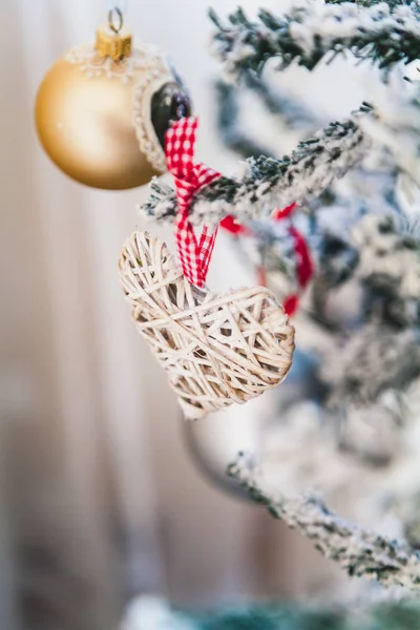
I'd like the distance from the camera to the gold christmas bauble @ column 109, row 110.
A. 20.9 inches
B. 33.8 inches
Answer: A.
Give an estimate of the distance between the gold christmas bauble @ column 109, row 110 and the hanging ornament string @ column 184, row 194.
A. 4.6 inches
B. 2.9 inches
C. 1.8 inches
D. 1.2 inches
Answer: B.
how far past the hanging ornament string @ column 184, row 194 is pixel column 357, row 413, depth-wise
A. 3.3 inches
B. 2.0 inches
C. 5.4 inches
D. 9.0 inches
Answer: D.
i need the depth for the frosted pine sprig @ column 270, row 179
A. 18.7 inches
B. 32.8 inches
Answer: A.
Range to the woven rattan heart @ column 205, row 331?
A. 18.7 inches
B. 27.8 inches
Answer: A.
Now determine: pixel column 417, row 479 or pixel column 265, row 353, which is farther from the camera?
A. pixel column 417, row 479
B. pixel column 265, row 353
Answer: A.
